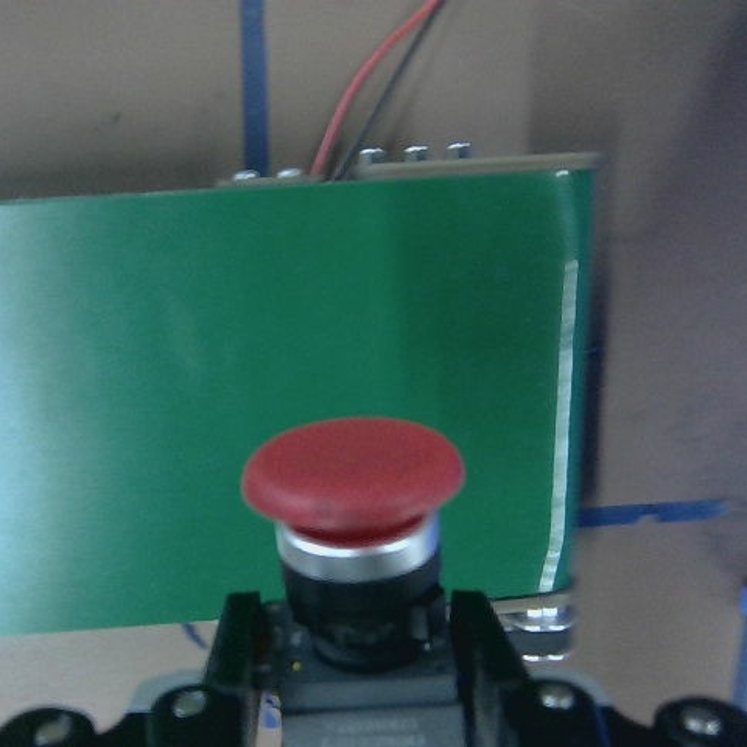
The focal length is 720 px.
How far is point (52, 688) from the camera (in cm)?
36.1
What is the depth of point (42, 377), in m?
0.26
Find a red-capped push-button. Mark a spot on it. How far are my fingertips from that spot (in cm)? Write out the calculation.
Where the fingertips would meet: at (353, 634), depth ~ 16.0 cm
Red-capped push-button: at (354, 481), depth ~ 13.2 cm
Forward = object depth - fingertip depth = 13.2 - 16.0 = -2.8 cm
Right of the fingertips ~ -0.2 cm
Down from the fingertips ~ -3.8 cm
Distance = sqrt(forward**2 + right**2 + down**2) = sqrt((-2.8)**2 + (-0.2)**2 + (-3.8)**2) = 4.7 cm
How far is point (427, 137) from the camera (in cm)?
31.4
